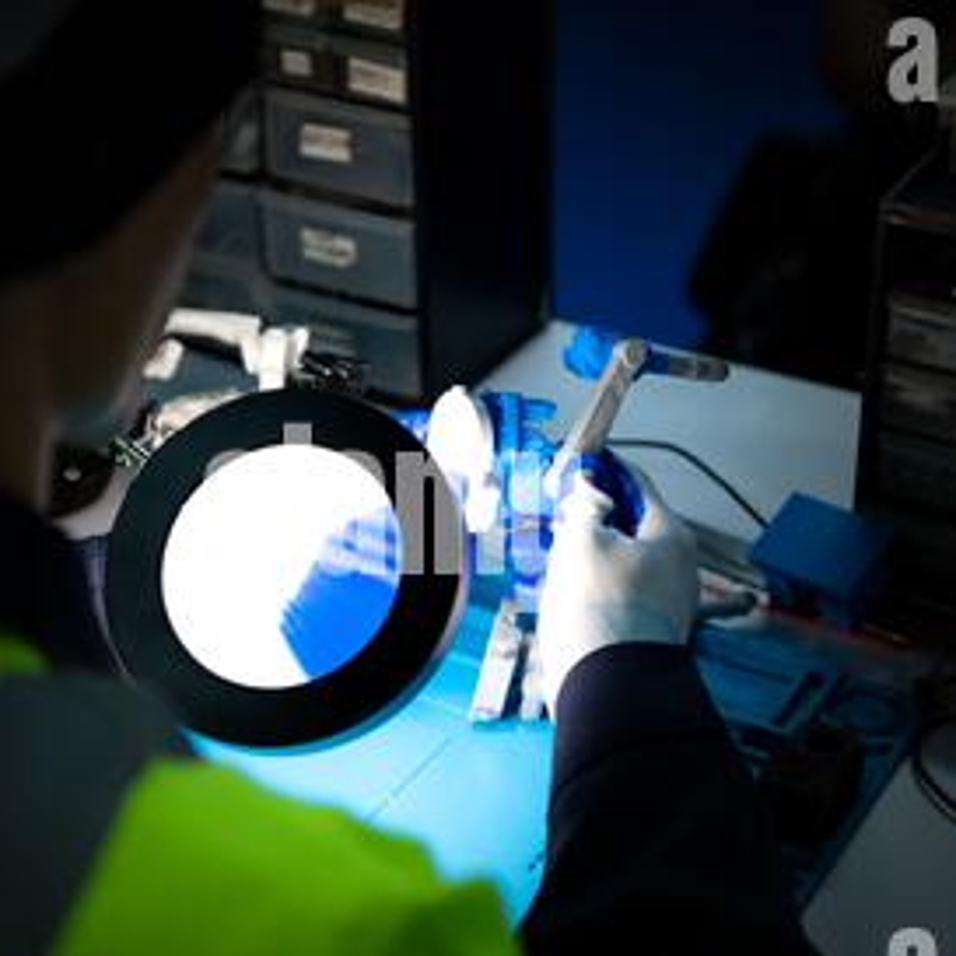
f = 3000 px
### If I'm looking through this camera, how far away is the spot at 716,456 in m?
2.24 meters

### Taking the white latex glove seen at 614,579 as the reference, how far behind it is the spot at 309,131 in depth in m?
0.37 meters

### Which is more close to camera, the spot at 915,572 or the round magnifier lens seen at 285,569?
The round magnifier lens seen at 285,569

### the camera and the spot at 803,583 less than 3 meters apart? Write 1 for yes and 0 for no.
1

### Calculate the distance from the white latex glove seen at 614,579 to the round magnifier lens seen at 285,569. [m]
0.21 meters

